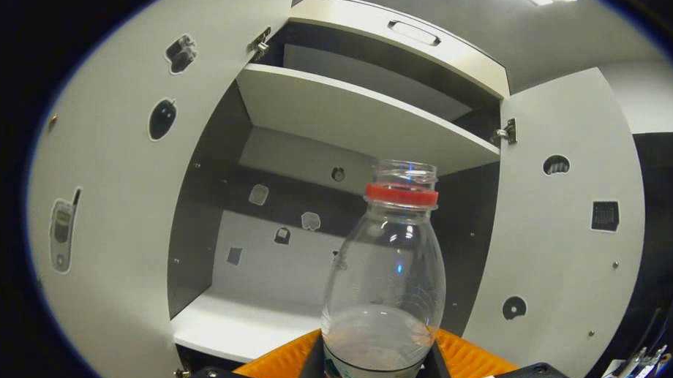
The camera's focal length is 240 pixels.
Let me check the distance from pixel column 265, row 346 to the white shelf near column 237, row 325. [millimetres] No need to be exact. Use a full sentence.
The distance from pixel column 265, row 346 to the white shelf near column 237, row 325 is 75 mm.

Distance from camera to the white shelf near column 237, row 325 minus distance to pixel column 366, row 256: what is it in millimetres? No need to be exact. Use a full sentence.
How much farther the white shelf near column 237, row 325 is than pixel column 366, row 256 from the camera: 225 mm.

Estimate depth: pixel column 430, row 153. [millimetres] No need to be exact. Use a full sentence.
The distance between the lens and pixel column 430, row 153 is 464 mm.

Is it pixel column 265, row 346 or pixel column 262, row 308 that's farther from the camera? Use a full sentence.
Of pixel column 265, row 346 and pixel column 262, row 308, the one with the larger depth is pixel column 262, row 308.

